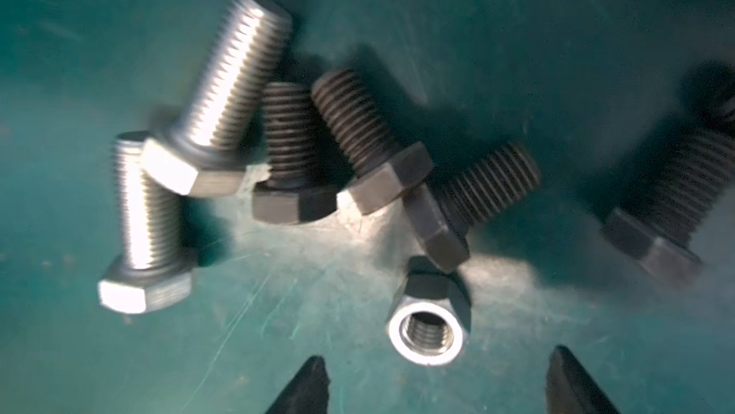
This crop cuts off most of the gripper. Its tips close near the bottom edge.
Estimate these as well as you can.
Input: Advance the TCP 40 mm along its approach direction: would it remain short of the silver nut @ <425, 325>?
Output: no
